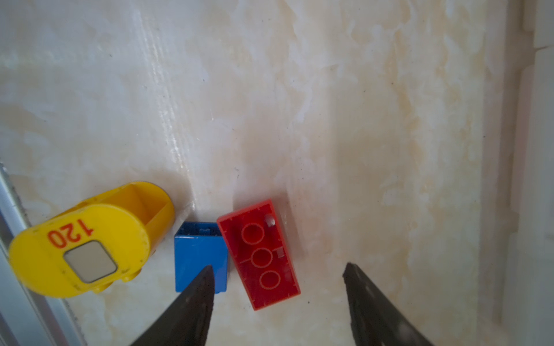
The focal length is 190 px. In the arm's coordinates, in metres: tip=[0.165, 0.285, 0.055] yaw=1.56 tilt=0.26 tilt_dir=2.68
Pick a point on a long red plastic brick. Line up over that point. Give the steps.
Long red plastic brick: at (251, 227)
Spot straight below the gripper: (272, 245)
Gap right in the picture ≈ -0.012 m
Gap up in the picture ≈ 0.011 m
Picture right, in the arm's axes = (cos(yaw), sin(yaw)) = (cos(1.56), sin(1.56)) = (0.011, 1.000)
Picture up, in the arm's axes = (-sin(yaw), cos(yaw)) = (-1.000, 0.011)
Move = gap right × picture right + gap up × picture up = -0.012 × (0.011, 1.000) + 0.011 × (-1.000, 0.011) = (-0.011, -0.012) m
New position = tip + move = (0.165, 0.285) + (-0.011, -0.012) = (0.154, 0.273) m
Length of the move = √((-0.011)² + (-0.012)²) = 0.016 m
Lined up already (within 0.02 m)? 0.016 < 0.02, so yes
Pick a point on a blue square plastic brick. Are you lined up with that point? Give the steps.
Blue square plastic brick: at (200, 248)
Spot straight below the gripper: (272, 245)
Gap right in the picture ≈ -0.043 m
Gap up in the picture ≈ -0.001 m
Picture right, in the arm's axes = (cos(yaw), sin(yaw)) = (cos(1.56), sin(1.56)) = (0.011, 1.000)
Picture up, in the arm's axes = (-sin(yaw), cos(yaw)) = (-1.000, 0.011)
Move = gap right × picture right + gap up × picture up = -0.043 × (0.011, 1.000) + (-0.001) × (-1.000, 0.011) = (0.001, -0.043) m
New position = tip + move = (0.165, 0.285) + (0.001, -0.043) = (0.166, 0.242) m
Length of the move = √(0.001² + (-0.043)²) = 0.043 m
Lined up (within 0.02 m)? 0.043 ≥ 0.02, so no
